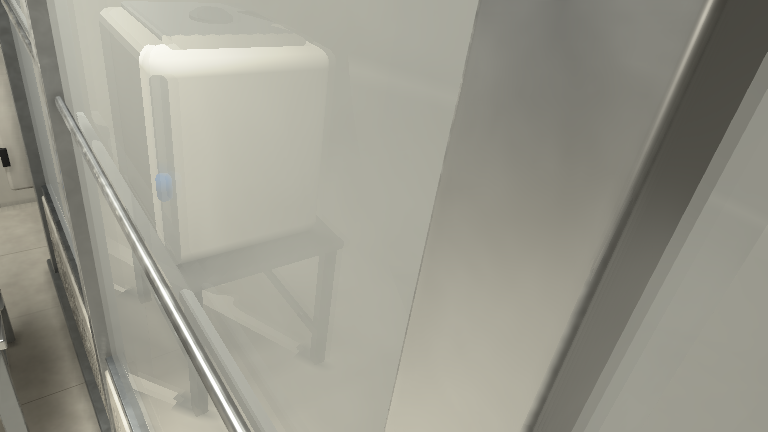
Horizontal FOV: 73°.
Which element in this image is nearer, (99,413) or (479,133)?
(479,133)

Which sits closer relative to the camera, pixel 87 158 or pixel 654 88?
pixel 654 88

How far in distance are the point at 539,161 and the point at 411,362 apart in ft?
0.39

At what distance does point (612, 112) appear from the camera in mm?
133

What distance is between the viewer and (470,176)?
0.18 meters

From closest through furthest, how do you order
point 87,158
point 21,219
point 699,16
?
1. point 699,16
2. point 87,158
3. point 21,219

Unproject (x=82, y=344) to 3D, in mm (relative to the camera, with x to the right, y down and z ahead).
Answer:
(-1476, 629, 2533)

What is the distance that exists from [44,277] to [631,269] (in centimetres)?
348.4

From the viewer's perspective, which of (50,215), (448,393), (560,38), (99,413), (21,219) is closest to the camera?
(560,38)

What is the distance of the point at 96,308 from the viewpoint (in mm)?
1686

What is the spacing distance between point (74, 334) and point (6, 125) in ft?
3.54

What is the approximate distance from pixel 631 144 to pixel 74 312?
2.90 metres

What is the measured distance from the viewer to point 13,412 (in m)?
1.78

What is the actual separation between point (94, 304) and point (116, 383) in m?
0.28

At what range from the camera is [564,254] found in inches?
6.07

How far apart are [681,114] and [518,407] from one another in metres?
0.11

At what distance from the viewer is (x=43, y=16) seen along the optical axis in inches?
48.10

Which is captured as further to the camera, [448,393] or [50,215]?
[50,215]

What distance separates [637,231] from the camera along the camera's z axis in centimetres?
14.7

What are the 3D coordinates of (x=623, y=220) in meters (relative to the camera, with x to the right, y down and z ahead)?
(0.064, 0.001, 0.139)

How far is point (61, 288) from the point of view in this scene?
2835 mm

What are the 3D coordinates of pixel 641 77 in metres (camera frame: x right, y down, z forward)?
(0.062, -0.034, 0.125)

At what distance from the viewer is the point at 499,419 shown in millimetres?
193
